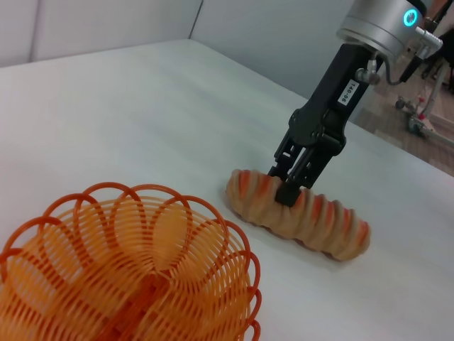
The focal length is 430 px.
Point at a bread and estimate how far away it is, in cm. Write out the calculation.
Position in the image: (330, 229)
Endpoints: (227, 185), (369, 243)
Span in the image = √((369 − 227)² + (243 − 185)²) = 153 px
Real span ≈ 13.5 cm
Distance from the camera = focal length × real span ÷ span in the image = 430 × 13.5 ÷ 153 = 37.9 cm
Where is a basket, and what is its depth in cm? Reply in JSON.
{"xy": [131, 266], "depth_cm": 28.1}
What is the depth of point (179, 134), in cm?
47.9
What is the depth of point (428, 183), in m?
0.66
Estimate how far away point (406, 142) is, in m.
3.33
